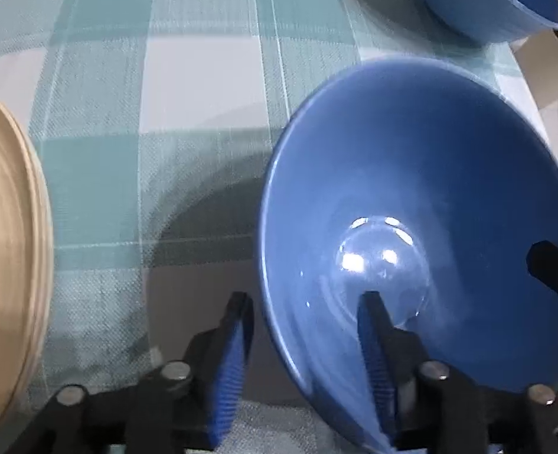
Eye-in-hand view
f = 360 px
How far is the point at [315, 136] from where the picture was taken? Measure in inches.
5.1 in.
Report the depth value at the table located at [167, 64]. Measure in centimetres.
20.4 cm.
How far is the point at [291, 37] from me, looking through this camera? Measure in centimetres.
23.0 cm.
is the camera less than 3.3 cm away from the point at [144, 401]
No.
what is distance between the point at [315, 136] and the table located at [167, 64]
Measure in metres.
0.131 m.
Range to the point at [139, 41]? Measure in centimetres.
20.4 cm.
